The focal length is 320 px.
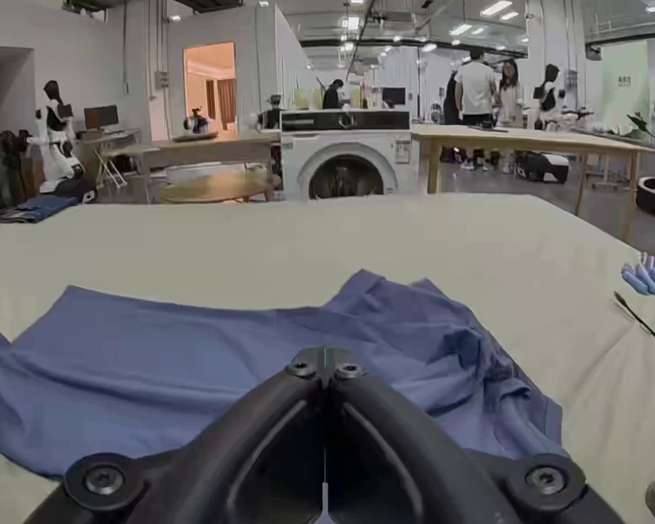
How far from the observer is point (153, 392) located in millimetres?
294

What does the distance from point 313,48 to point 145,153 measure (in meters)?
7.237

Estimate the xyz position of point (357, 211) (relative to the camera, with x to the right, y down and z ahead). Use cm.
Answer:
(8.2, -13.9, 87.0)

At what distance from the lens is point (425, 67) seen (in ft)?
21.255

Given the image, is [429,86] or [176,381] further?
[429,86]

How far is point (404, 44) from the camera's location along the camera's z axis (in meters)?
6.289

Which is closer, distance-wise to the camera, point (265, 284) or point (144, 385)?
point (144, 385)

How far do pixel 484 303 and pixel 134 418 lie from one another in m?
0.466

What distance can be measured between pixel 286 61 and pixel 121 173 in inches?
165.06

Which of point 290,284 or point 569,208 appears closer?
point 290,284

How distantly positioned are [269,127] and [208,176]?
832 millimetres

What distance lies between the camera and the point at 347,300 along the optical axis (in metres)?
0.382

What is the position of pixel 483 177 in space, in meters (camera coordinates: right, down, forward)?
(2.159, -1.103, 3.962)

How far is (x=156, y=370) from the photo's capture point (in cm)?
32.2

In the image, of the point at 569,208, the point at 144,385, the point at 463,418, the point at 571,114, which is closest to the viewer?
the point at 463,418

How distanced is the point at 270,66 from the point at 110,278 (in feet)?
20.010

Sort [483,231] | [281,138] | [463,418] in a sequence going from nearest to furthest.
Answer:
1. [463,418]
2. [483,231]
3. [281,138]

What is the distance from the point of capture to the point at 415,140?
1.322m

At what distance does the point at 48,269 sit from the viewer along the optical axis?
1.711 feet

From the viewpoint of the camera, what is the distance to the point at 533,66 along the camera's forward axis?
4634 millimetres

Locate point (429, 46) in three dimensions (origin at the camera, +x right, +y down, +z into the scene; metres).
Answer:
(2.537, -5.097, 6.255)

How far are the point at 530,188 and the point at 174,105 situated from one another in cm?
649.8

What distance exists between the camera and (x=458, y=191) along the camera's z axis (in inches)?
135.93
